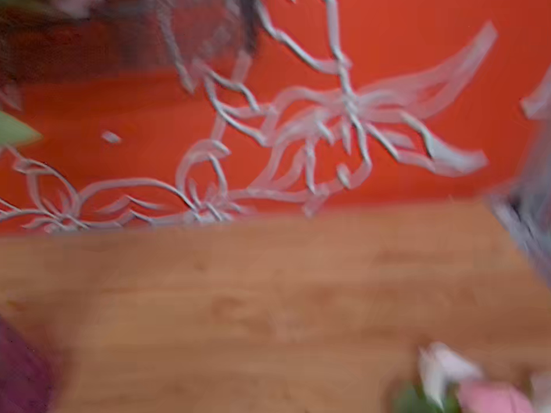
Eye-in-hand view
In this photo, of the spot at (138, 100) and the spot at (258, 384), the one closer to the camera is the spot at (258, 384).
Looking at the spot at (115, 384) and the spot at (490, 227), the one further back is the spot at (490, 227).
Of the spot at (287, 309) and the spot at (373, 245), the shallower in depth is the spot at (287, 309).
From the viewpoint of this photo, the spot at (503, 310) is 47.9 cm away.
The actual distance between the spot at (373, 245) and the spot at (115, 384) is close to 36.5 cm.
